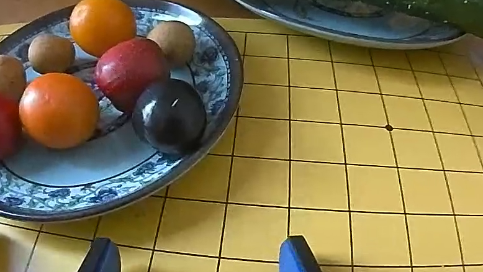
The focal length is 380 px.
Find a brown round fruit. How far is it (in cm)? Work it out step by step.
Position in the image: (174, 37)
Edge pixels: (160, 22), (190, 58)
Apparent size = √((190 − 160)² + (58 − 22)²) = 47 px
Real size ≈ 2.3 cm
Depth = focal length × real size ÷ apparent size = 380 × 2.3 ÷ 47 = 18.6 cm
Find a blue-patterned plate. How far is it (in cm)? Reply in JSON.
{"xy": [340, 20], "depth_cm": 20.8}
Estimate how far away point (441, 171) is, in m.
0.14
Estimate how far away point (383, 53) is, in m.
0.20
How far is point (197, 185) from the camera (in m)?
0.15
